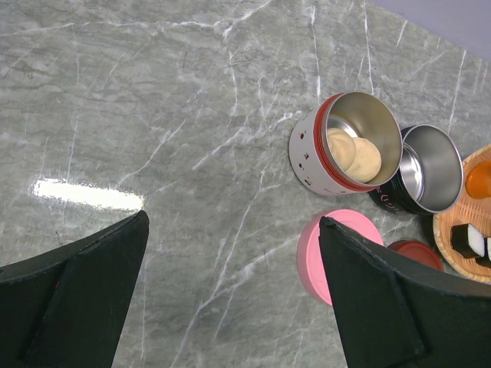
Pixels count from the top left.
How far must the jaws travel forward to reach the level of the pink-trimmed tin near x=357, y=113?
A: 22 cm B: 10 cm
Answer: A
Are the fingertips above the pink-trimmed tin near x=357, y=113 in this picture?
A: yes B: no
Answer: B
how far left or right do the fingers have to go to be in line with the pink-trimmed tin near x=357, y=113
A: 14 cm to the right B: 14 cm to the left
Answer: A
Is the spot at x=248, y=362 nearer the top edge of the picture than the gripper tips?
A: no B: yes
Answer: A
